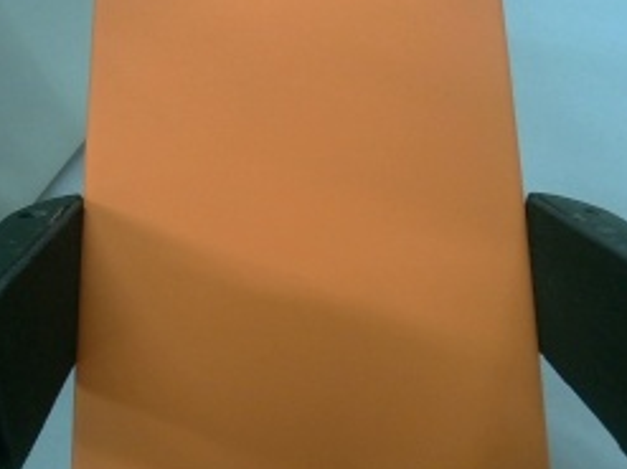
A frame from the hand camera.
Looking through the camera, the case at pixel x=298, y=188 is about 89 mm away.
Measured from the camera, the closer of the spot at x=85, y=51 and the spot at x=506, y=366 is the spot at x=506, y=366.
The spot at x=49, y=244 sits 74 mm from the camera.
